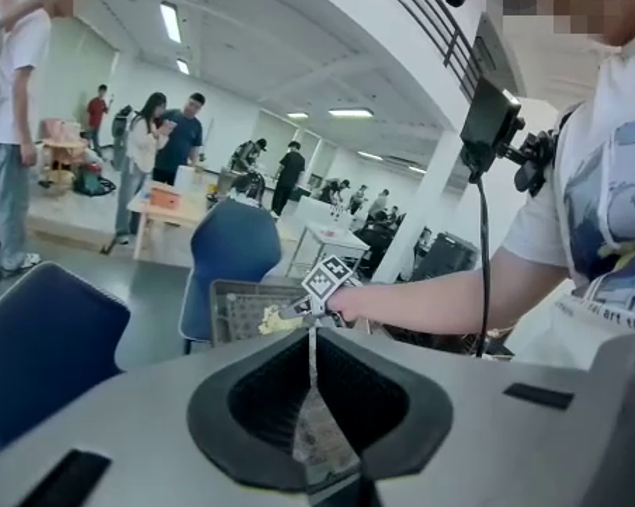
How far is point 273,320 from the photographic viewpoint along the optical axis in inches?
21.65

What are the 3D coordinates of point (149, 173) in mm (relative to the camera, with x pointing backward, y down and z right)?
(-1725, -780, -1724)

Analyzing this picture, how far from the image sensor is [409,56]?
142.9 centimetres

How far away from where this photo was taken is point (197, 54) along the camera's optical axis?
275.7 centimetres

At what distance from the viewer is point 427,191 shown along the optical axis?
2.641m

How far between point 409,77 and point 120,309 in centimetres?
264.6

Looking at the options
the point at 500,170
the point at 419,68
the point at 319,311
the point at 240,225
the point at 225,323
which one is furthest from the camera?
the point at 500,170

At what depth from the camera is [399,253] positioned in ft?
9.595

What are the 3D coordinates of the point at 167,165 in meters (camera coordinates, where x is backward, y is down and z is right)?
(-1.905, -0.938, -1.650)

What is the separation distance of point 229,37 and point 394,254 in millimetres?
4198

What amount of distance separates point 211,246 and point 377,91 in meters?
3.305

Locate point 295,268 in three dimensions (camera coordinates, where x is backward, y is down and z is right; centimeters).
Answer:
(-277.9, 20.5, -28.4)

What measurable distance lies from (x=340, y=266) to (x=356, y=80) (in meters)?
3.365

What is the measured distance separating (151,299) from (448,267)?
3.082 meters

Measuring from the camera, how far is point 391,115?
11.006 feet

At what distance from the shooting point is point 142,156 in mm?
1555

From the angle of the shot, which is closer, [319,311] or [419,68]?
[319,311]

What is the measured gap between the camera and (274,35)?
1915mm

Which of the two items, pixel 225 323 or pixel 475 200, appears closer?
pixel 225 323

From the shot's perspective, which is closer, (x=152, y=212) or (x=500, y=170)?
(x=152, y=212)

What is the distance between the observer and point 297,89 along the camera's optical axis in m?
3.477

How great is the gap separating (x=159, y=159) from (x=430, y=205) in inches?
134.58

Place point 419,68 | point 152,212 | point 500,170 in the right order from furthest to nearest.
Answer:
1. point 500,170
2. point 419,68
3. point 152,212
